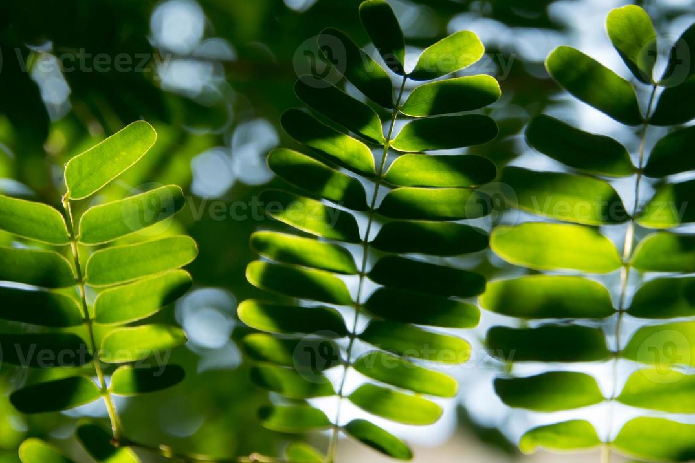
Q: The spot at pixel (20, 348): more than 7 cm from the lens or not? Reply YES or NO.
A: YES
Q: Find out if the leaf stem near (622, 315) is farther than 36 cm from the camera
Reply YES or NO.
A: NO
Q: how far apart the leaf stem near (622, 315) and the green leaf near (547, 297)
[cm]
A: The actual distance between the leaf stem near (622, 315) and the green leaf near (547, 297) is close to 1.3 cm.
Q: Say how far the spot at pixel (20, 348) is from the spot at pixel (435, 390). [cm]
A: The straight-line distance between the spot at pixel (20, 348) and the spot at pixel (435, 390) is 6.7 cm.
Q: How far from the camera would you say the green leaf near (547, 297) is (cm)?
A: The camera sees the green leaf near (547, 297) at a depth of 14.9 cm.
